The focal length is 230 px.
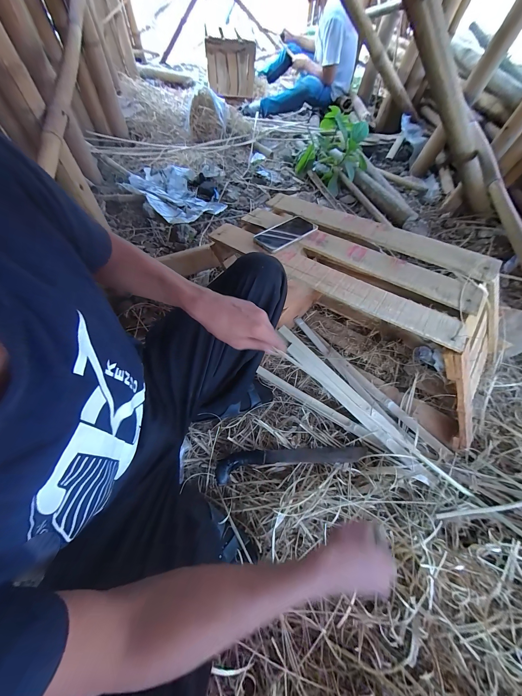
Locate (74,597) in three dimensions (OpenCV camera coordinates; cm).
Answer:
(-16.6, 22.2, 20.8)

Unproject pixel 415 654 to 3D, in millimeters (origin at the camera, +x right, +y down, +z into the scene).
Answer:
(259, 515, 393)

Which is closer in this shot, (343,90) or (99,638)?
(99,638)

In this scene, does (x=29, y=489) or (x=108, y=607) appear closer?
(x=29, y=489)

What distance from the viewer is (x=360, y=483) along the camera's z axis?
0.57 meters

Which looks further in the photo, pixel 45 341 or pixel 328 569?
pixel 328 569

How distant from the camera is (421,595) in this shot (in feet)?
1.43

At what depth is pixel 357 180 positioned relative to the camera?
3.998 feet

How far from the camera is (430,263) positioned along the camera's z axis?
0.54 metres

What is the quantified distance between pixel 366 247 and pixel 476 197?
0.99m

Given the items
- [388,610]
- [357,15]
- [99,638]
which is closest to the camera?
[99,638]

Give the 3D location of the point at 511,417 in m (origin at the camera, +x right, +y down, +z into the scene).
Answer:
(0.682, 0.188, 0.636)

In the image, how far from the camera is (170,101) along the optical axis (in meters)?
1.63

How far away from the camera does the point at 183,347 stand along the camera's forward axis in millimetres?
467

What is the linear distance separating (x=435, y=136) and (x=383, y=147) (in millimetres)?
269

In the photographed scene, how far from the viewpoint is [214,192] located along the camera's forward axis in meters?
1.22

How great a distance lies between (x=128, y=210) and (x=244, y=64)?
1.47 m

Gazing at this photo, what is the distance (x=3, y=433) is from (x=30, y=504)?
0.07 meters

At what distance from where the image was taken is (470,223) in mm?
1091

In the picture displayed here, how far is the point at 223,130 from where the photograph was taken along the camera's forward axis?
4.755 ft

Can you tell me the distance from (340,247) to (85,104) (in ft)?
5.42

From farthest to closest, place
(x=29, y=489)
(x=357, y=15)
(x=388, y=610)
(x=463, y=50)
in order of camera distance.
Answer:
(x=463, y=50)
(x=357, y=15)
(x=388, y=610)
(x=29, y=489)

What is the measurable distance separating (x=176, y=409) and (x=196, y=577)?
0.24 meters
